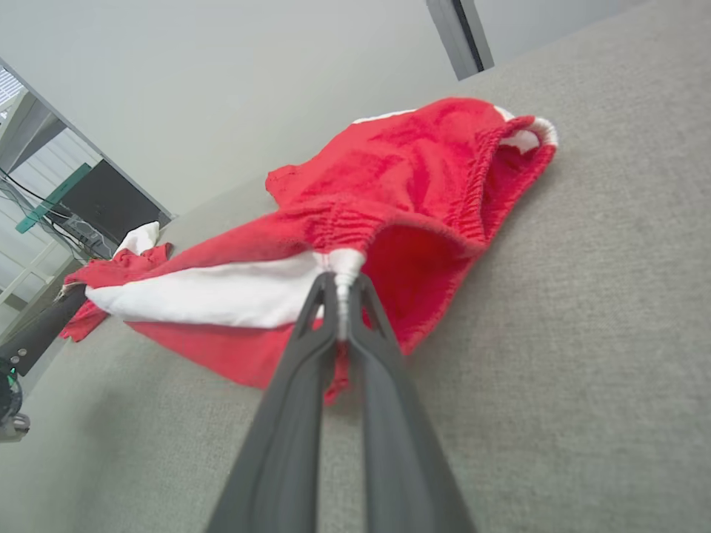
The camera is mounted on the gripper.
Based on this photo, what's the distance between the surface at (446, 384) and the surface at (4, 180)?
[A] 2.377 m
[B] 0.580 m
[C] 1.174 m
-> A
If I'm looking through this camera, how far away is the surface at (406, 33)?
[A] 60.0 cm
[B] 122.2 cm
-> A
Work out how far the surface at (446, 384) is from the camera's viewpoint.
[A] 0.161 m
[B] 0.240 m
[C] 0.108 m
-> A
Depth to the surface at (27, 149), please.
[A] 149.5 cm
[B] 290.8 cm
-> A
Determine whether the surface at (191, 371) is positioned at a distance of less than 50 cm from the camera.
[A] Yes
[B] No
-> A
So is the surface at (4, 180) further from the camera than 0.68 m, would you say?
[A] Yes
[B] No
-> A
